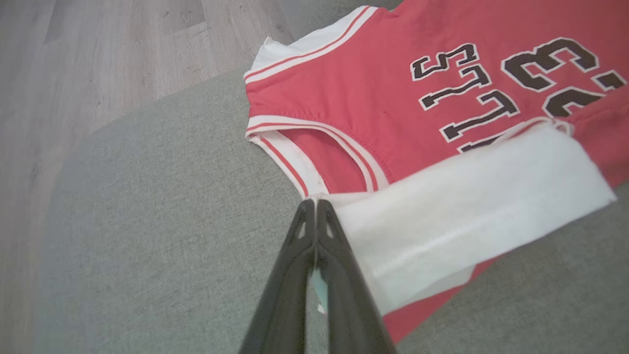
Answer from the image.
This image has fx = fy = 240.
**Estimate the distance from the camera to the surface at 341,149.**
I'd say 184 mm.

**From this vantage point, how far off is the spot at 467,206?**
I'd say 112 mm.

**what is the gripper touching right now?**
it's pinching the edge of a piece of white fabric.

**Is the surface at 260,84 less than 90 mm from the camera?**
No.

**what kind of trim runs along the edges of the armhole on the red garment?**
white and red stripes

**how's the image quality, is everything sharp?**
the picture is a bit soft and hazy, and the gripper up close looks blurry.

